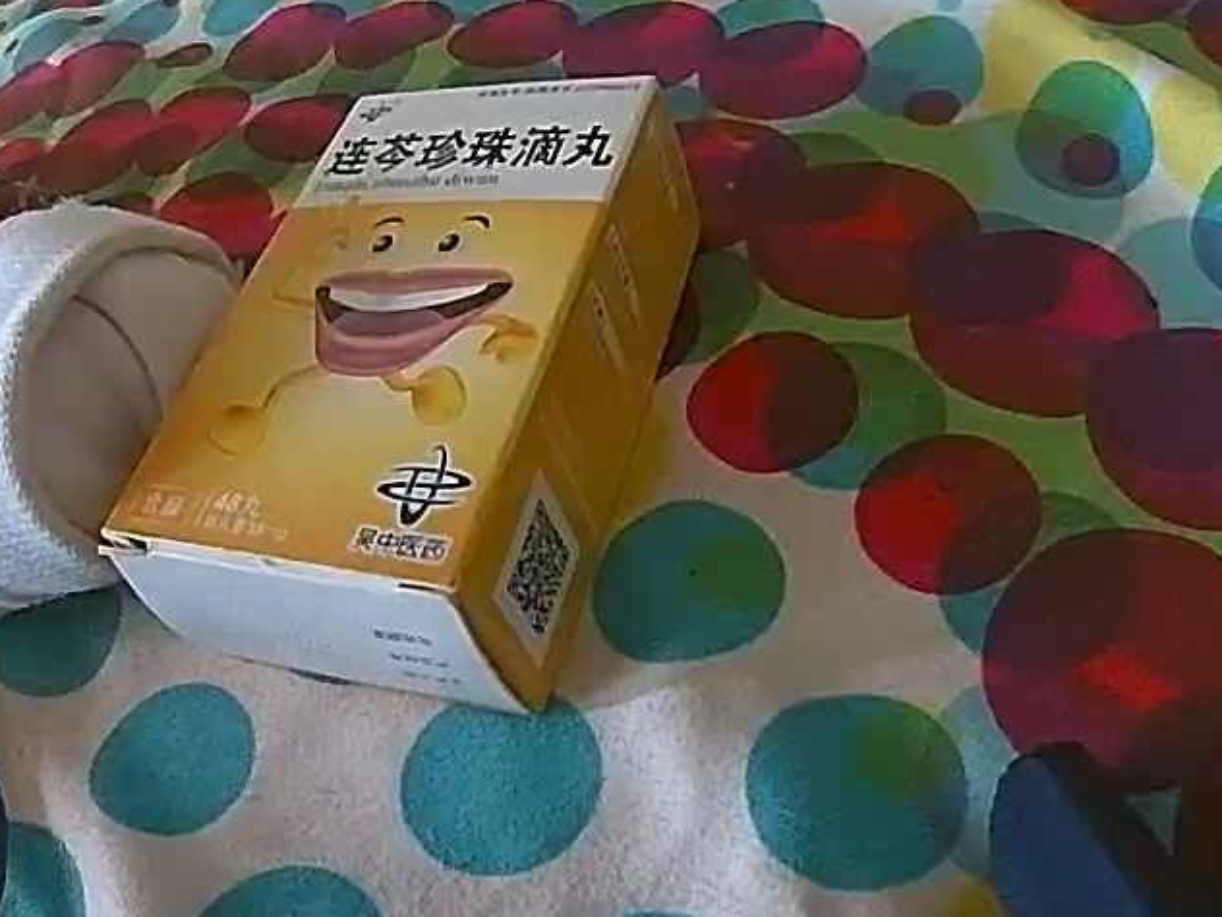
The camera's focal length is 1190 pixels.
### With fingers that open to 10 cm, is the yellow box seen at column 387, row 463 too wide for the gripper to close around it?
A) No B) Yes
A

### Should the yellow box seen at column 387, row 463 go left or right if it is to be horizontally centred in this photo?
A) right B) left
A

